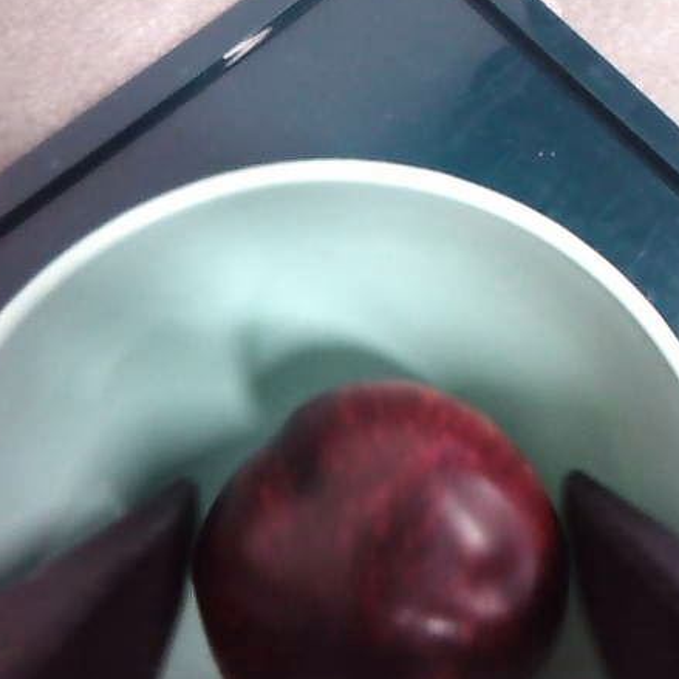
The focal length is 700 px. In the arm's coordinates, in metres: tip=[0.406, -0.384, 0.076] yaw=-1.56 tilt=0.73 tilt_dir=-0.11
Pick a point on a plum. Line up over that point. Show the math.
Plum: at (379, 549)
Where the gripper would land: (388, 494)
Error right in the picture ≈ -0.005 m
Error up in the picture ≈ -0.011 m
Picture right, in the arm's axes = (cos(yaw), sin(yaw)) = (cos(-1.56), sin(-1.56)) = (0.011, -1.000)
Picture up, in the arm's axes = (-sin(yaw), cos(yaw)) = (1.000, 0.011)
Move = error right × picture right + error up × picture up = -0.005 × (0.011, -1.000) + (-0.011) × (1.000, 0.011) = (-0.011, 0.005) m
Goal = tip + move = (0.406, -0.384) + (-0.011, 0.005) = (0.395, -0.379) m
Distance to move = √((-0.011)² + 0.005²) = 0.012 m
Lined up before moving (within 0.02 m)? 0.012 < 0.02, so yes
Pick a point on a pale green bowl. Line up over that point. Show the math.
Pale green bowl: at (341, 263)
Where the gripper would land: (388, 494)
Error right in the picture ≈ -0.010 m
Error up in the picture ≈ 0.046 m
Picture right, in the arm's axes = (cos(yaw), sin(yaw)) = (cos(-1.56), sin(-1.56)) = (0.011, -1.000)
Picture up, in the arm's axes = (-sin(yaw), cos(yaw)) = (1.000, 0.011)
Move = error right × picture right + error up × picture up = -0.010 × (0.011, -1.000) + 0.046 × (1.000, 0.011) = (0.046, 0.011) m
Goal = tip + move = (0.406, -0.384) + (0.046, 0.011) = (0.452, -0.373) m
Distance to move = √(0.046² + 0.011²) = 0.047 m
Lined up before moving (within 0.02 m)? 0.047 ≥ 0.02, so no
